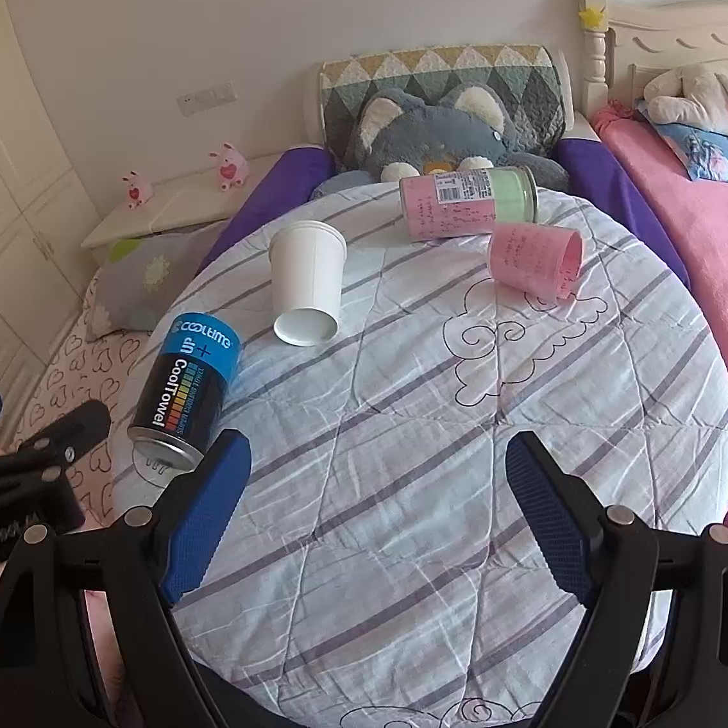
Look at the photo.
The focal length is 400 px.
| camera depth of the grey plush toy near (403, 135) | 0.875 m |
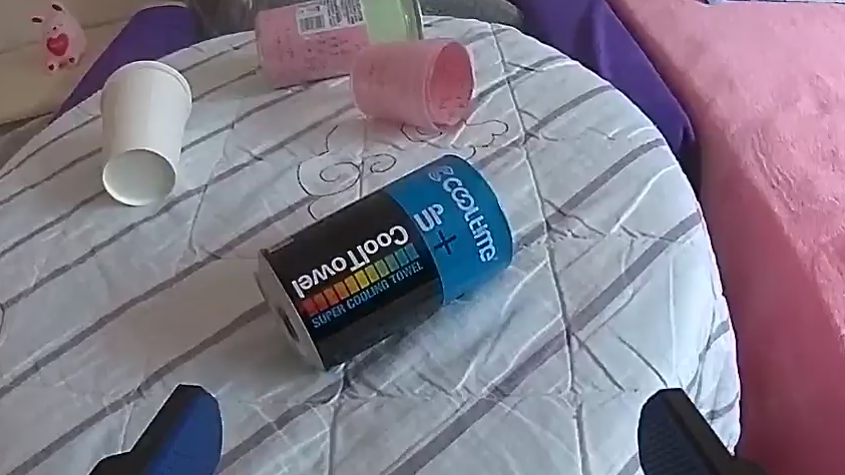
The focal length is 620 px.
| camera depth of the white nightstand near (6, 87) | 1.213 m |
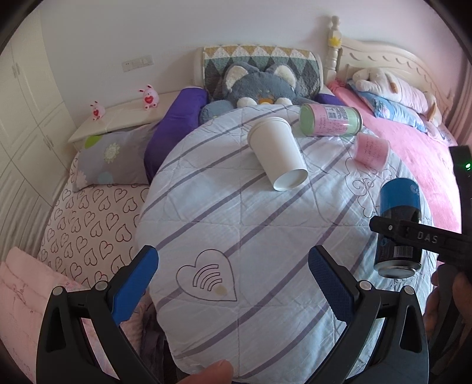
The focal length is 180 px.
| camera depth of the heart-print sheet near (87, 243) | 0.659 m |
